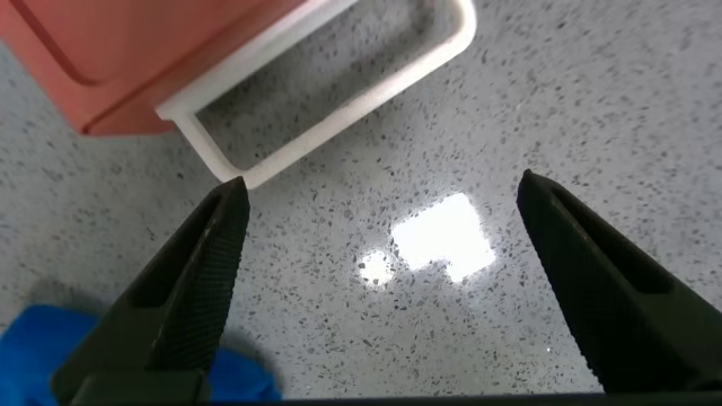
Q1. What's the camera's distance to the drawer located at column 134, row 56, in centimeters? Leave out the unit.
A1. 13.6

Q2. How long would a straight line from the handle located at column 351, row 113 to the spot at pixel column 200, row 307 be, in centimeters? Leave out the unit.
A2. 12.0

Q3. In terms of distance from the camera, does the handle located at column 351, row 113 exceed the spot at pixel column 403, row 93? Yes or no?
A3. no

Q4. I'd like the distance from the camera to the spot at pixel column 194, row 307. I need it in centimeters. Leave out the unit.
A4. 7.8

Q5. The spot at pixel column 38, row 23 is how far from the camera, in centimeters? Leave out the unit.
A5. 13.5

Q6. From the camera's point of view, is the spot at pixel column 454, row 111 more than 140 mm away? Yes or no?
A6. yes

